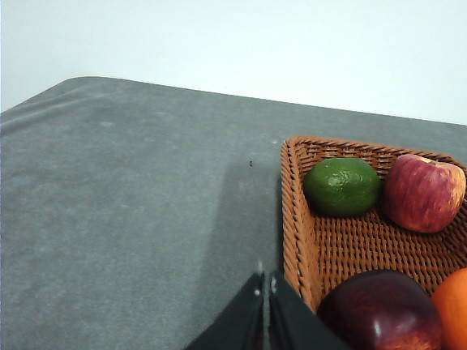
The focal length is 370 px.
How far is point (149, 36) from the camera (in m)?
0.672
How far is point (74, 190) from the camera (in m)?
0.371
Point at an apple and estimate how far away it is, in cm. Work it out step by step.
Pixel: (424, 188)
Endpoints: (414, 230), (431, 160)
Size in pixels = √((431 - 414)² + (230 - 160)²) = 72 px
True size ≈ 6.7 cm
Distance = focal length · true size / size in pixels = 370 · 6.7 / 72 = 34.4 cm
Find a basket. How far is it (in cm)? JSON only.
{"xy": [327, 250], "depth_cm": 32.2}
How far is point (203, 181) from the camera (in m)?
0.420
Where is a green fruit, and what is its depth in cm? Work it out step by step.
Pixel: (341, 186)
Endpoints: (341, 158), (343, 216)
Size in pixels = √((343 - 341)² + (216 - 158)²) = 58 px
True size ≈ 5.6 cm
Distance = focal length · true size / size in pixels = 370 · 5.6 / 58 = 35.7 cm
